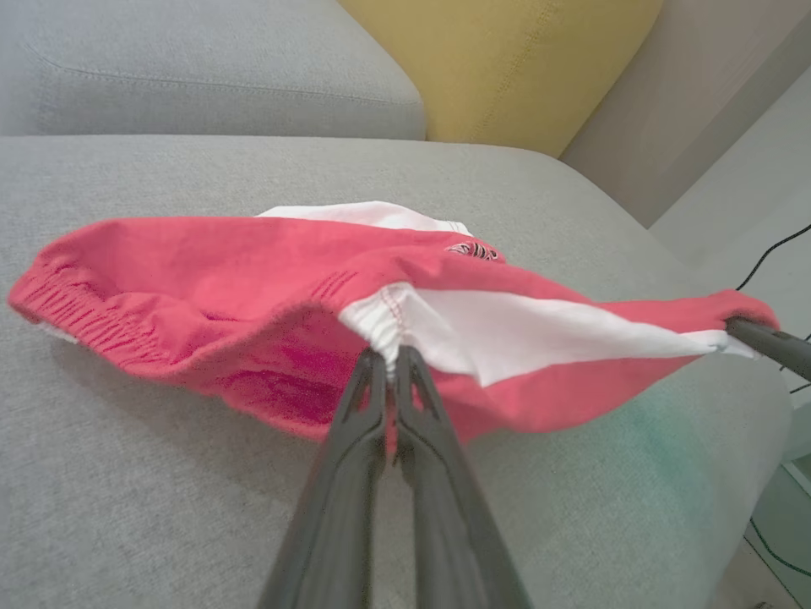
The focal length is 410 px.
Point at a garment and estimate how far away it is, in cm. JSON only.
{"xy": [232, 307], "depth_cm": 18.7}
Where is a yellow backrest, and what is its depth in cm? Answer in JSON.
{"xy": [510, 62], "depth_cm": 62.6}
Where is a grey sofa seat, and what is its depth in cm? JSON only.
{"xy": [108, 66], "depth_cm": 42.0}
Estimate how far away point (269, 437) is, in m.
0.20
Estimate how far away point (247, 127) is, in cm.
51.8
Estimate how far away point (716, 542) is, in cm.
29.0
